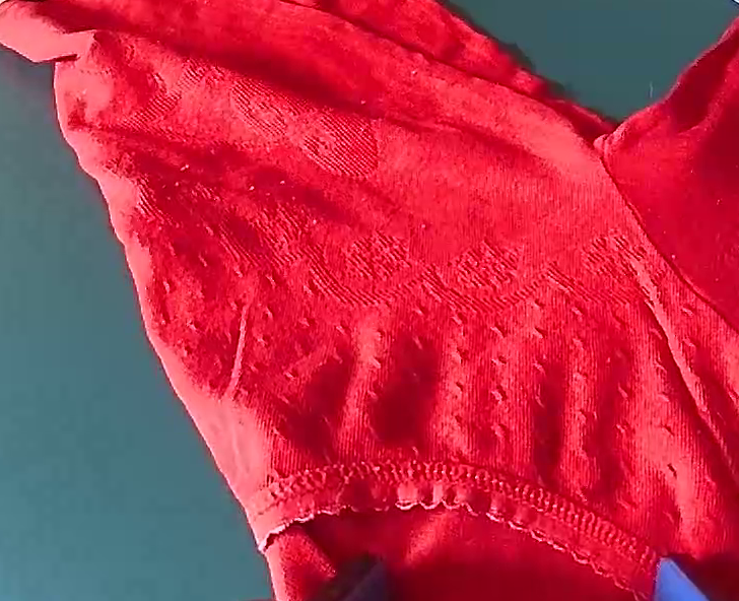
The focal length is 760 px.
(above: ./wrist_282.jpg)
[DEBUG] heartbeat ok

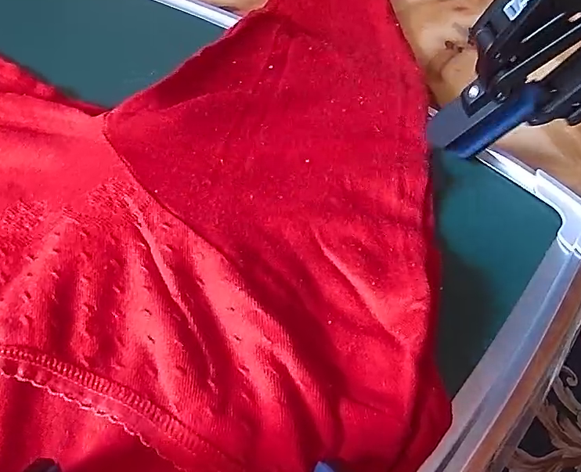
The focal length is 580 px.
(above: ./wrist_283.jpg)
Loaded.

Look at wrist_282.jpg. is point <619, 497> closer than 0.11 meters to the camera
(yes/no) No
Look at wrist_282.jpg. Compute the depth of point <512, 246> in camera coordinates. 0.222 meters
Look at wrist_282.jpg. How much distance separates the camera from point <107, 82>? 0.299 meters
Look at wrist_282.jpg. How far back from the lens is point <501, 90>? 0.283 meters
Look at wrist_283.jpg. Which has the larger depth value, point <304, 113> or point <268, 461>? Point <304, 113>
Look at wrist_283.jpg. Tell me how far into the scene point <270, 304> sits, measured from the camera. 0.192 meters
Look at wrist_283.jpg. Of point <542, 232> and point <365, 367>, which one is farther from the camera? Point <542, 232>
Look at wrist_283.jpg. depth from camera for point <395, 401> 0.175 meters
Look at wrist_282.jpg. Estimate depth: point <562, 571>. 0.156 meters
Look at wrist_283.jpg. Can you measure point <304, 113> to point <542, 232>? 0.142 meters
